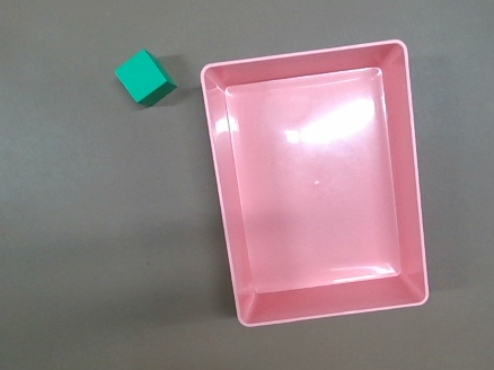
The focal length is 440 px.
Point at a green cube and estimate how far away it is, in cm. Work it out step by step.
Position in the image: (142, 73)
Edge pixels: (129, 91), (162, 66)
Size in pixels = sqrt((162 - 129)**2 + (91 - 66)**2) = 41 px
True size ~ 5.3 cm
Depth = focal length * true size / size in pixels = 440 * 5.3 / 41 = 56.9 cm
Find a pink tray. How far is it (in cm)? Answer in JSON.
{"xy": [312, 129], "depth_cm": 60.6}
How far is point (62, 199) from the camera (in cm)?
62.0
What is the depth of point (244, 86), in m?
0.596
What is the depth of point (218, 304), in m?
0.645
